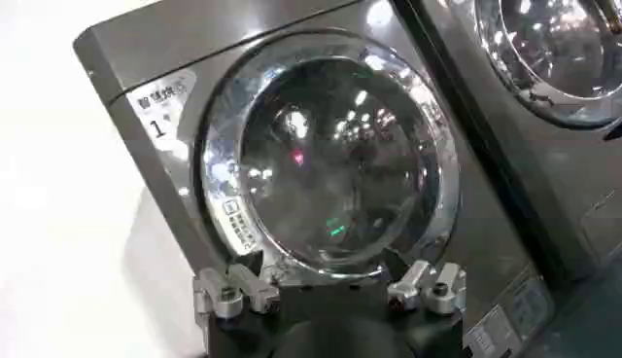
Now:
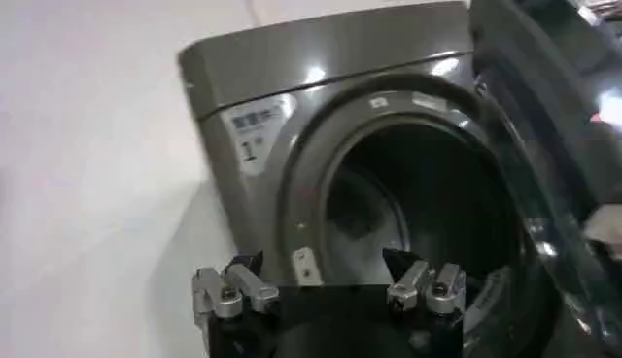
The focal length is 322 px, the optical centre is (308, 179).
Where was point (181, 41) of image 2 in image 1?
[104, 15]
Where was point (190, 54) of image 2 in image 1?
[85, 41]
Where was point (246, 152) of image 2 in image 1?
[156, 129]
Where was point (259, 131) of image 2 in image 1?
[165, 108]
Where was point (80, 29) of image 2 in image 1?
out of view
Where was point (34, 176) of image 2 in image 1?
out of view
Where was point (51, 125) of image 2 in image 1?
out of view
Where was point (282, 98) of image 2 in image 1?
[181, 74]
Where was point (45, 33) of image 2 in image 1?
out of view
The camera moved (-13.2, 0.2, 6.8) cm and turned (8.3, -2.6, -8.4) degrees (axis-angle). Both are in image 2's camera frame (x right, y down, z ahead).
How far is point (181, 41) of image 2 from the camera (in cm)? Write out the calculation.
Match in image 1: (104, 15)
Lens distortion: small
Without the rotation = (104, 15) rotated by (-8.3, 2.6, 8.4) degrees = (156, 49)
Shift in x = 156 - 181 = -25 px
Pixels from centre = 156 - 308 = -152 px
Depth = (focal length × move right - pixels from centre × move ahead) / shift = (322 × (-13.2) - (-152) × 6.8) / (-25) = (-4250.4 - (-1033.6)) / (-25) = -3216.8 / (-25) = 128.7 cm
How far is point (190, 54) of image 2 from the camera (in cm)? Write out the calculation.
Match in image 1: (85, 41)
Lens distortion: small
Without the rotation = (85, 41) rotated by (-8.3, 2.6, 8.4) degrees = (134, 69)
Shift in x = 134 - 190 = -56 px
Pixels from centre = 134 - 308 = -174 px
Depth = (focal length × move right - pixels from centre × move ahead) / shift = (322 × (-13.2) - (-174) × 6.8) / (-56) = (-4250.4 - (-1183.2)) / (-56) = -3067.2 / (-56) = 54.8 cm
